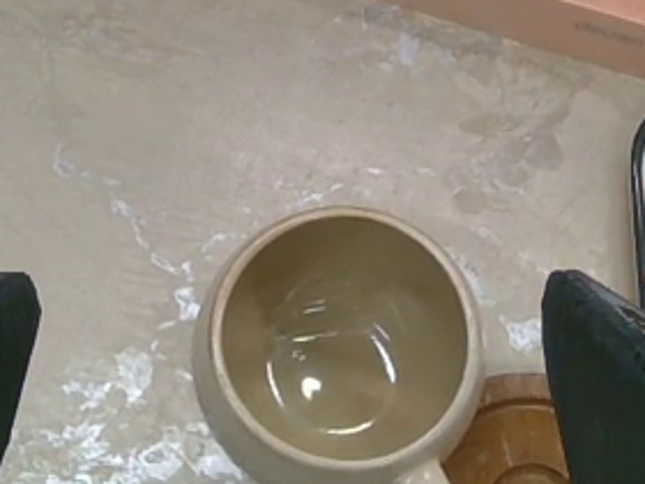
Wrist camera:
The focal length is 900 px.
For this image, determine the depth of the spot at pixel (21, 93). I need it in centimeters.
41cm
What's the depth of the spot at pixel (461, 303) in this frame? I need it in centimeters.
29cm
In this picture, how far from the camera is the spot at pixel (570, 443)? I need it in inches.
5in
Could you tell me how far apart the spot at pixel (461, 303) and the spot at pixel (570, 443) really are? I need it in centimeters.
16cm
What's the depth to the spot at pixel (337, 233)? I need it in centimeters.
31cm
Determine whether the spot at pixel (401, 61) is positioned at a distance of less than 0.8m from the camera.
yes
